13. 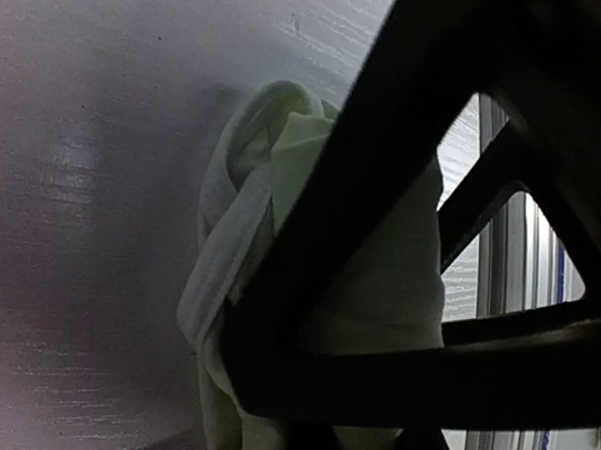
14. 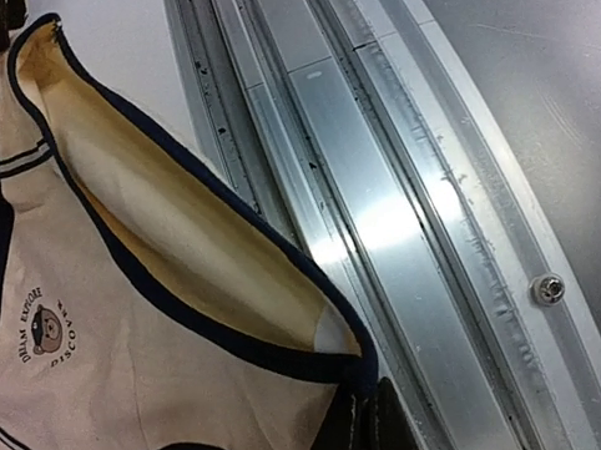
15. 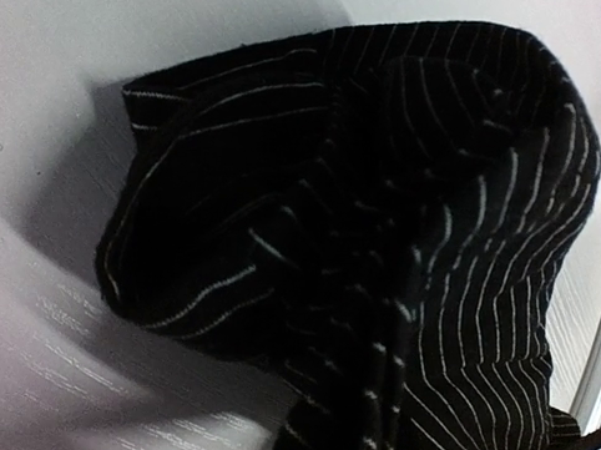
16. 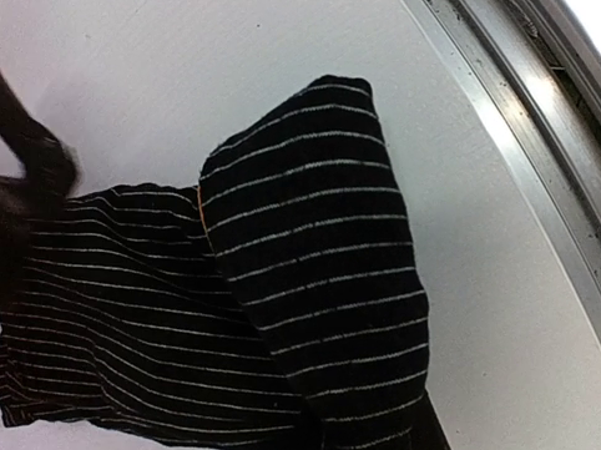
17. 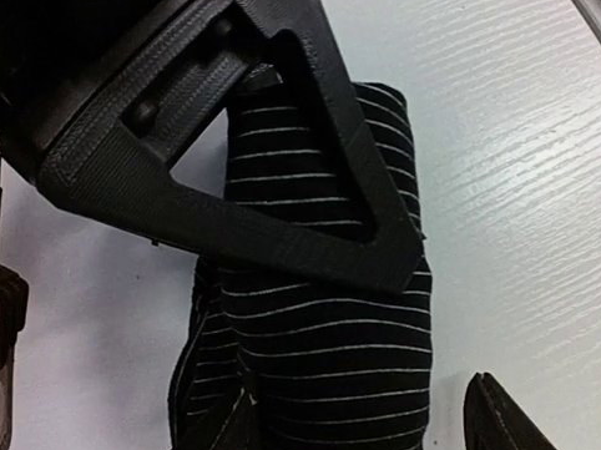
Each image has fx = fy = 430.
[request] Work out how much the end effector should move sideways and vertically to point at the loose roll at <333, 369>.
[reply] Left: 7mm; up: 12mm
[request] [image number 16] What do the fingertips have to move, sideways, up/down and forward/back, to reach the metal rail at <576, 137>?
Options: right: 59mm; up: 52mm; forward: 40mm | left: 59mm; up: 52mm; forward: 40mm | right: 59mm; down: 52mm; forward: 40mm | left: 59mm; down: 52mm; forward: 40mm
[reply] right: 59mm; up: 52mm; forward: 40mm
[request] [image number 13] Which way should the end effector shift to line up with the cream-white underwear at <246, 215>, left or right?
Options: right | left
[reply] left
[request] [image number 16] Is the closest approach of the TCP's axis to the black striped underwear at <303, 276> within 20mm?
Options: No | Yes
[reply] No
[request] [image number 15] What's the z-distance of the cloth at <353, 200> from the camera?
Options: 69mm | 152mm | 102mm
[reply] 69mm
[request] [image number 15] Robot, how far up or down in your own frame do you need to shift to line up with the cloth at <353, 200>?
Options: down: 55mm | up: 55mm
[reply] up: 55mm
